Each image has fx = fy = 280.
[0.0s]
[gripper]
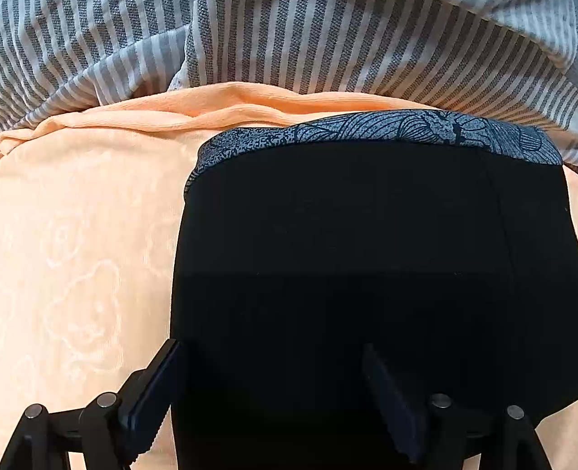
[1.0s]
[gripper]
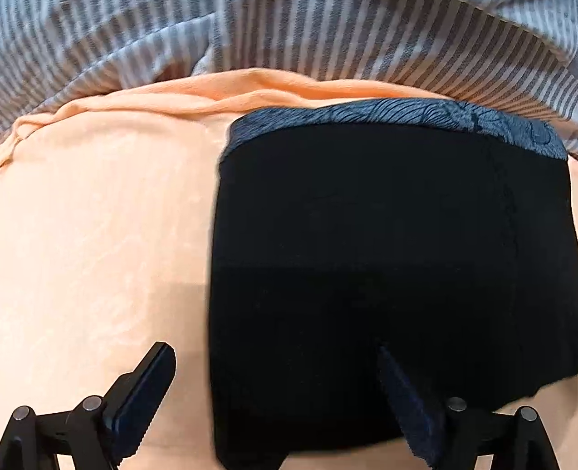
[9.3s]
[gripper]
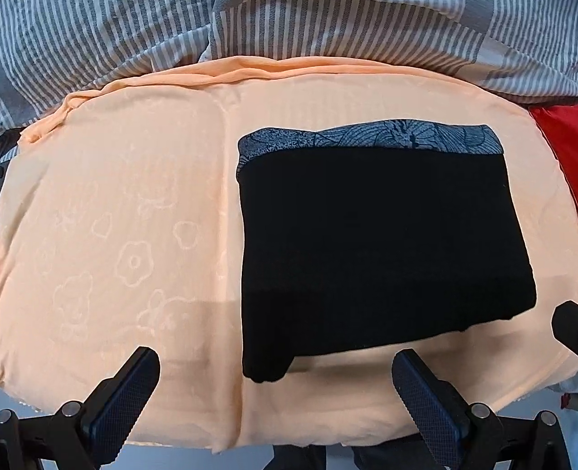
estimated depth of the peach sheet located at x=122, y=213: 11.5 inches
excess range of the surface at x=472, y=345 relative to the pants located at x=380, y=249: 1.9 inches
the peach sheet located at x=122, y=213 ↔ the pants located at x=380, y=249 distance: 11.2 inches
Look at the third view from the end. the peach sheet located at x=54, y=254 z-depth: 6.5 inches
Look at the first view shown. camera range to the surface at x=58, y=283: 6.2 inches
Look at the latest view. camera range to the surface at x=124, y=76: 13.3 inches
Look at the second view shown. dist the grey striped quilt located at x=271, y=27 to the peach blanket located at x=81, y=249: 9.2 inches
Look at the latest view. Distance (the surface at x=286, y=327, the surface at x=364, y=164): 5.4 inches
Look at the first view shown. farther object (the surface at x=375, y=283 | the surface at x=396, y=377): The surface at x=375, y=283
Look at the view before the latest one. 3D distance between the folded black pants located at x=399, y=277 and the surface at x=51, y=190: 11.3 inches
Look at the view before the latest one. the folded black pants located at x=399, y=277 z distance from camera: 4.4 inches
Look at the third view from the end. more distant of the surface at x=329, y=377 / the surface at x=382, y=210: The surface at x=382, y=210
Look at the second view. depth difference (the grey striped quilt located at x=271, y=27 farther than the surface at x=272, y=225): 2.3 inches
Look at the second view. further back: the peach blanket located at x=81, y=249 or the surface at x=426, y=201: The peach blanket located at x=81, y=249
